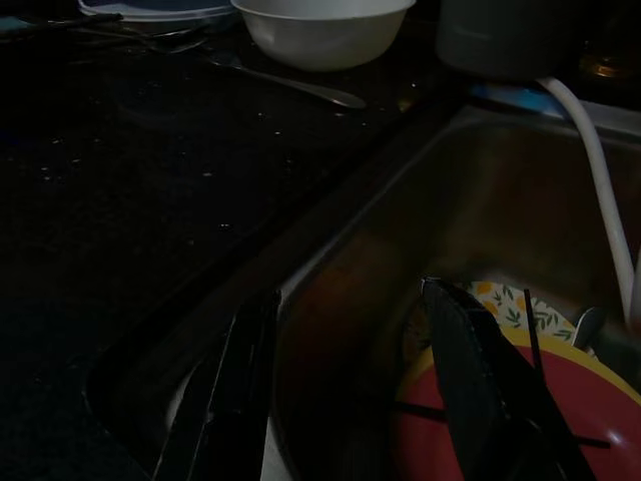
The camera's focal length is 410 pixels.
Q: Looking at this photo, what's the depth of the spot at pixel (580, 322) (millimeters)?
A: 384 mm
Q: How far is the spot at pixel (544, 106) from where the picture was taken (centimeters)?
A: 35.2 cm
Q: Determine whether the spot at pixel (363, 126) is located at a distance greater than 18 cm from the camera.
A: yep
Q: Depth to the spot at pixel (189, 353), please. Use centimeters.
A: 15.4 cm
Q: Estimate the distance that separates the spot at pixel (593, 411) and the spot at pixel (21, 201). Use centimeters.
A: 40.4 cm
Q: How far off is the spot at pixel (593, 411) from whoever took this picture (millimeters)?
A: 306 mm
